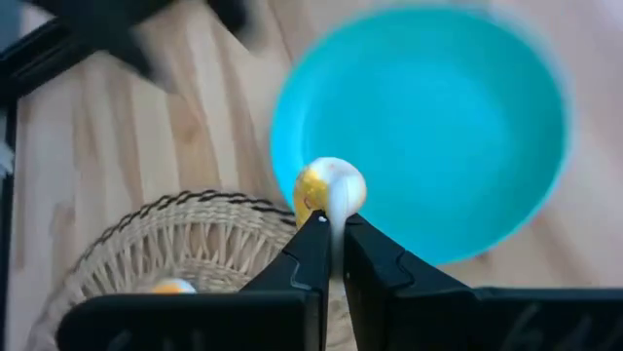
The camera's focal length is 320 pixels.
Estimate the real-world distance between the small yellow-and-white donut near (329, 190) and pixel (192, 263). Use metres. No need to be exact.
0.20 metres

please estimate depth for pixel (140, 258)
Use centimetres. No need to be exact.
28 centimetres

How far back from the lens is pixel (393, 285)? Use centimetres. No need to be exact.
6 centimetres

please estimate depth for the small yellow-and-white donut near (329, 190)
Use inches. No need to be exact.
4 inches

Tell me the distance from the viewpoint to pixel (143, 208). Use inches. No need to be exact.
12 inches

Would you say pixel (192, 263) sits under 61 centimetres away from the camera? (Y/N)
Y

